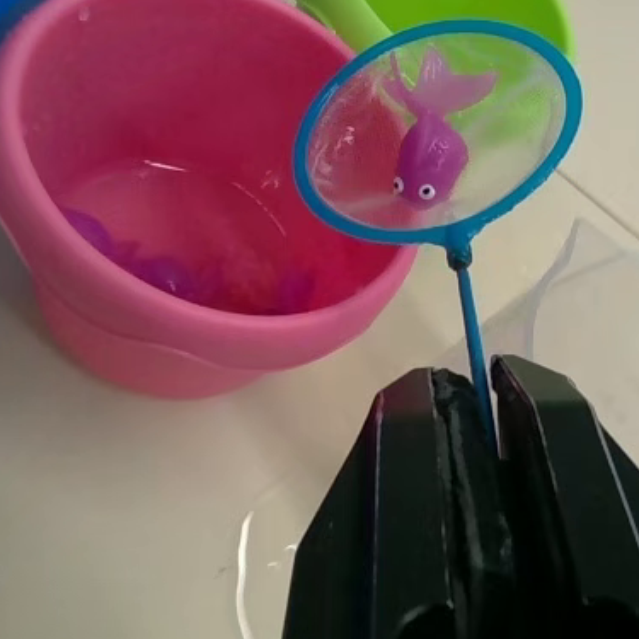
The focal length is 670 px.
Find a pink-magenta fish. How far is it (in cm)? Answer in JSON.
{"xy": [435, 154], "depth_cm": 17.0}
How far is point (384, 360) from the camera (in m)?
0.253
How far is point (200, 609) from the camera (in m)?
0.194
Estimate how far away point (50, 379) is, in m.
0.199
